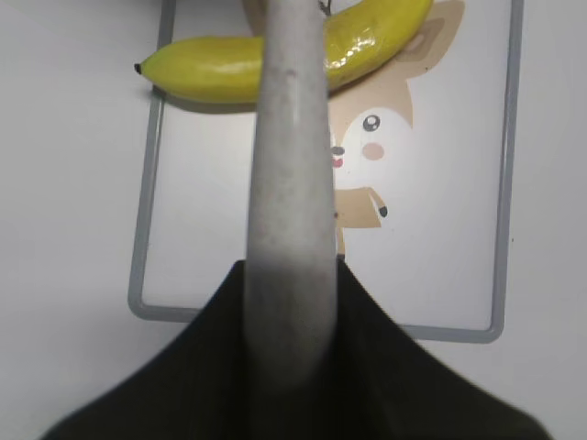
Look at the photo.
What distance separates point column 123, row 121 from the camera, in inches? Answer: 10.7 inches.
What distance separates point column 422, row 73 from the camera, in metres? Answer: About 0.277 metres from the camera.
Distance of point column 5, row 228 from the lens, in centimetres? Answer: I'd say 26.5 centimetres.
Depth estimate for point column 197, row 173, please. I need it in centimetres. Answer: About 26.8 centimetres.
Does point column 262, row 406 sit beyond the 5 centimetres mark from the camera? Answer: Yes.
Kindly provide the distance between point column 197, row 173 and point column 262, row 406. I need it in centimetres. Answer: My estimate is 19.9 centimetres.
